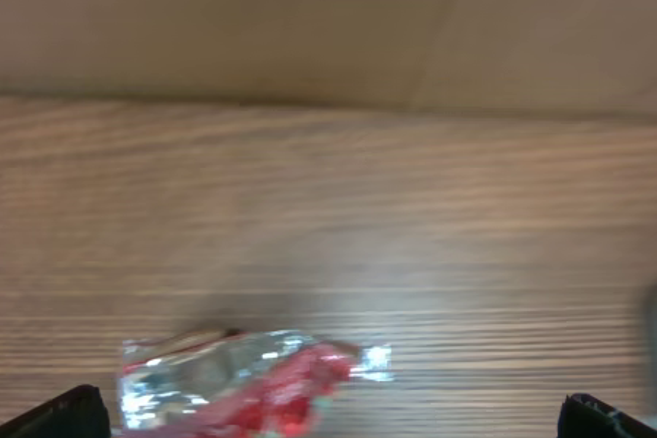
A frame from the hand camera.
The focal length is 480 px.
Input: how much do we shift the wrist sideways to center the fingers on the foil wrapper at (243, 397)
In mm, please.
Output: 49 millimeters left
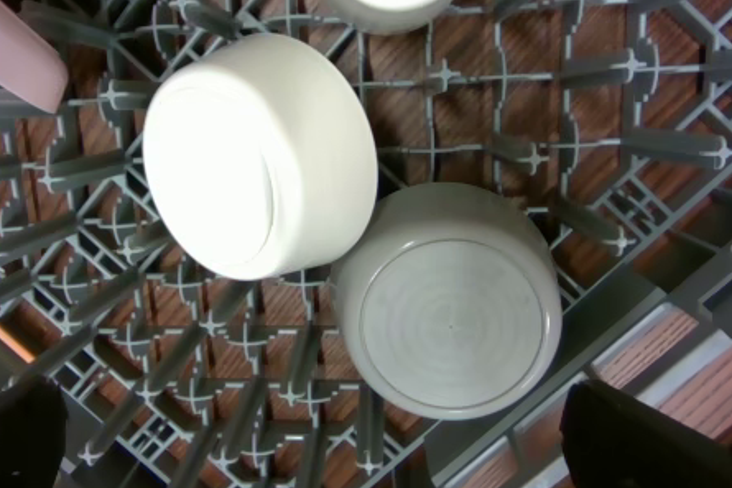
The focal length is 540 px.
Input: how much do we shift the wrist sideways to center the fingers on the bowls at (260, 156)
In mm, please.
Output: 22 millimeters left
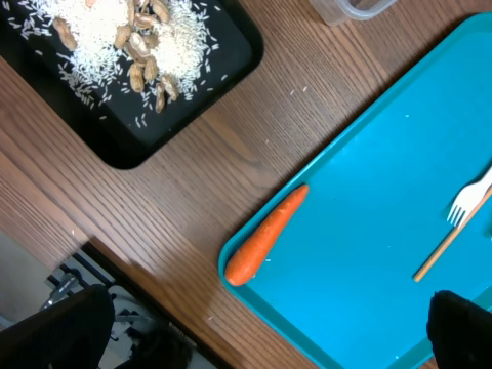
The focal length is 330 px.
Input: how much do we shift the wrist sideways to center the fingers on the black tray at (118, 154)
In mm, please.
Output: 159 millimeters left
